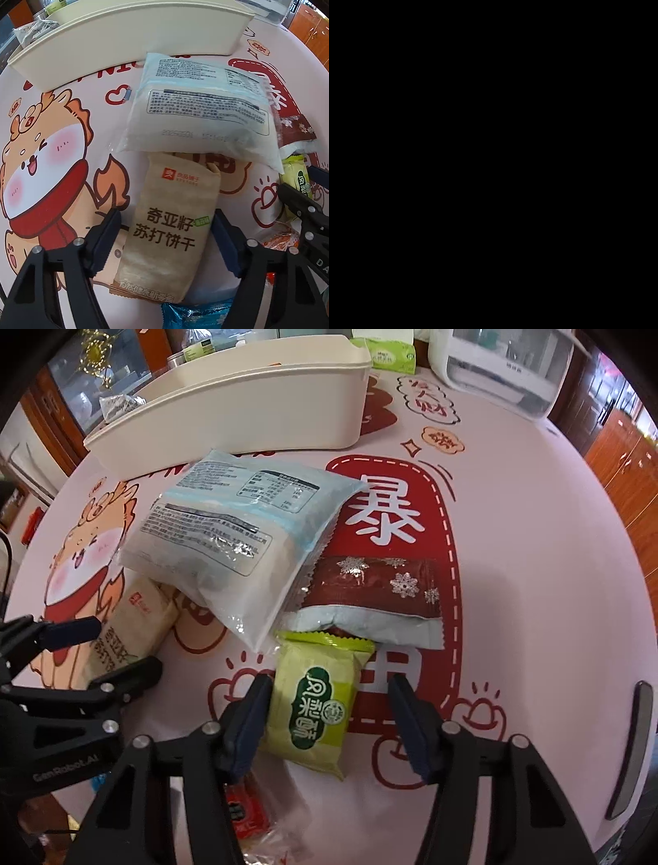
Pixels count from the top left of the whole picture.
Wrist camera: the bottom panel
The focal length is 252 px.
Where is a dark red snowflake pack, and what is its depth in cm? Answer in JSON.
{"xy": [369, 585], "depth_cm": 12.4}
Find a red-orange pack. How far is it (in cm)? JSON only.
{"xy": [242, 807], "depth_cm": 8.0}
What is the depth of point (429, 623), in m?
0.114
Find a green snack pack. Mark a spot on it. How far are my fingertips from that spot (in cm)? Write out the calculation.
Where the fingertips would meet: pixel (332, 682), depth: about 12.9 cm
Green snack pack: pixel (316, 708), depth: about 10.7 cm
Forward = object depth - fingertip depth = 10.7 - 12.9 = -2.2 cm
Right of the fingertips: about -0.7 cm
Down from the fingertips: about 0.6 cm
Distance = sqrt(forward^2 + right^2 + down^2) = sqrt((-2.2)^2 + (-0.7)^2 + 0.6^2) = 2.4 cm
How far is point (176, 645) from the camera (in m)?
0.134
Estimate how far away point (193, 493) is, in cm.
13.8
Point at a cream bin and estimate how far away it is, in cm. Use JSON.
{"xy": [246, 403], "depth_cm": 13.7}
